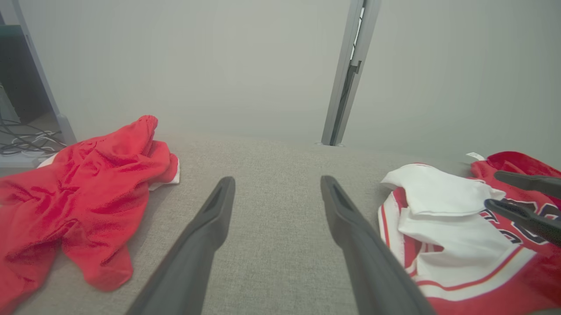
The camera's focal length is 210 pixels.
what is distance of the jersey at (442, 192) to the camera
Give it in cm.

24.3 cm

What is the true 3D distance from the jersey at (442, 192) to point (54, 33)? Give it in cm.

104.1 cm

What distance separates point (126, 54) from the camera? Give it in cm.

62.5 cm

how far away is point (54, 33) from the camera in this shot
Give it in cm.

60.6 cm

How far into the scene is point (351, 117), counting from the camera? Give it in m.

0.681 m

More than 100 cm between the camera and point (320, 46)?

no

